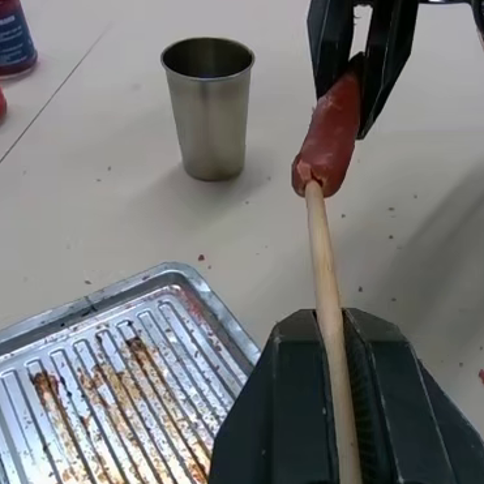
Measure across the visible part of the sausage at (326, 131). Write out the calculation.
Physical size ≈ 1.4 cm
Opposite edges: (311, 125), (354, 142)
Size in pixels = √((354 − 311)² + (142 − 125)²) = 46 px
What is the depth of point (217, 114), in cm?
34.4
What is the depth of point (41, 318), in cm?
26.8
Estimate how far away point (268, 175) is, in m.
0.394
